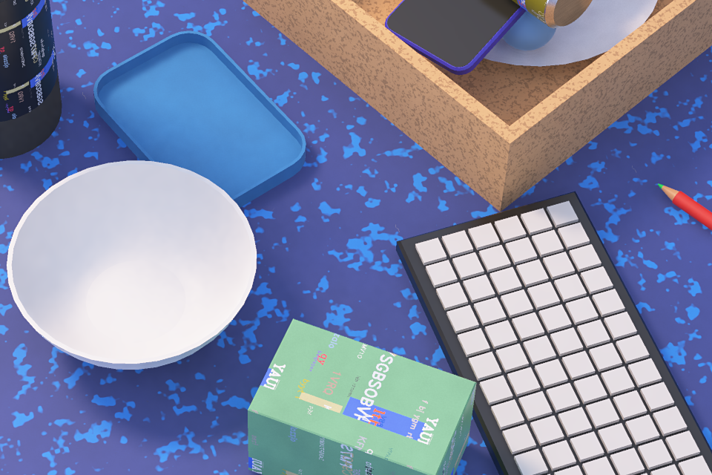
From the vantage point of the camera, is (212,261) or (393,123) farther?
(393,123)

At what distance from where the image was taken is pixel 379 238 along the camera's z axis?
1476 millimetres

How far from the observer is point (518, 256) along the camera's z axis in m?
1.45

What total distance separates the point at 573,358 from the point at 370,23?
0.27 meters

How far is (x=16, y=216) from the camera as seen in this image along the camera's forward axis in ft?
4.85

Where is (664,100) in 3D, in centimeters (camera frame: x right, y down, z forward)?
(21.9, -9.7, 155.5)

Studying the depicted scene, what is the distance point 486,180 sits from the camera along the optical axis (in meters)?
1.48

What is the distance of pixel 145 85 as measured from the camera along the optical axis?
1.54m

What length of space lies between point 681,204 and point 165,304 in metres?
0.36

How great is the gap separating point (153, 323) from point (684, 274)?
0.35 metres

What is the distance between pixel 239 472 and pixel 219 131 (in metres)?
0.27

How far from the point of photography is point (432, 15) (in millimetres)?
1531

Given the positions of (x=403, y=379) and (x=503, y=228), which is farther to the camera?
(x=503, y=228)

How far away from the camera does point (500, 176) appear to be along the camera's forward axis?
1464 mm

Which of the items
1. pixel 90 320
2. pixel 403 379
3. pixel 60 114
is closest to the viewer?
pixel 403 379

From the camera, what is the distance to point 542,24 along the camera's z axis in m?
1.53

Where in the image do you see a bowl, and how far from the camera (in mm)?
(131, 263), 1453 mm

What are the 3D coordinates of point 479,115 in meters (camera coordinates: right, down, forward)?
(0.081, -0.080, 1.445)

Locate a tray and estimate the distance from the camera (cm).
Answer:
(200, 116), 152.9 cm
